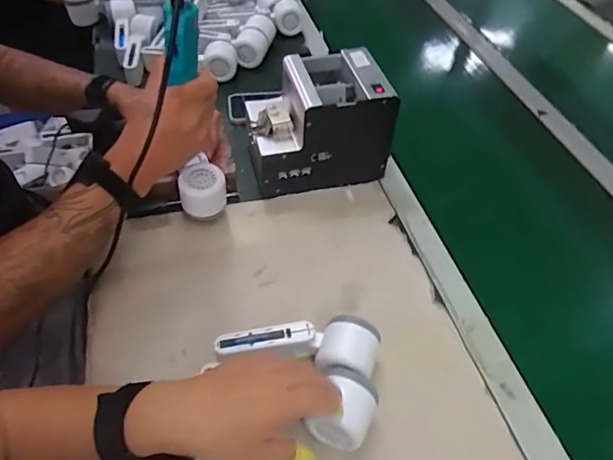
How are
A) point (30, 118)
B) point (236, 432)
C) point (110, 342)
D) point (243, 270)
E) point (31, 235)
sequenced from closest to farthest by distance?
1. point (236, 432)
2. point (31, 235)
3. point (110, 342)
4. point (243, 270)
5. point (30, 118)

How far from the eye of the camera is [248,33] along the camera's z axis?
848 mm

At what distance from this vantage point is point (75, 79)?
2.166 feet

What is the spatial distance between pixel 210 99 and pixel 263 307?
23.9 centimetres

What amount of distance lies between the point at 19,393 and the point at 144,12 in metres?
0.706

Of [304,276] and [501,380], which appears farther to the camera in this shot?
[304,276]

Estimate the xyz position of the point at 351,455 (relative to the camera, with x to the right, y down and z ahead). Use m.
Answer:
(0.043, 0.217, 0.459)

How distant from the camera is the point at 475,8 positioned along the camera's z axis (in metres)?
1.609

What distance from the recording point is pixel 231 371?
380 mm

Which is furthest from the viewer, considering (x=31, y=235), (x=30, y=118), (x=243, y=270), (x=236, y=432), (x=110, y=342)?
(x=30, y=118)

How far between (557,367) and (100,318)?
0.512 meters

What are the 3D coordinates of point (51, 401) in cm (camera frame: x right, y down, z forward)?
(-20.4, 13.7, 38.0)

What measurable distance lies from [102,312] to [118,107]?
0.915 feet

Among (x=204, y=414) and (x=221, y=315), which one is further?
(x=221, y=315)

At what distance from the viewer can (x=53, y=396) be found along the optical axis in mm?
382

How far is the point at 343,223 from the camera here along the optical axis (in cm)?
64.3

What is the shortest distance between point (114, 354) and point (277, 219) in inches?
10.16

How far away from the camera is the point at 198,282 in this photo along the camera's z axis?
1.859 feet

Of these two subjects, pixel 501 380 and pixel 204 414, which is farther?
pixel 501 380

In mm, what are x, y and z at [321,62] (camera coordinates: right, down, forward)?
(22, -233, 671)

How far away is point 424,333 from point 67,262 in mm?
384

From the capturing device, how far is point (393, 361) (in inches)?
20.38

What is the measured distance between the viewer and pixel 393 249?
61.4 cm
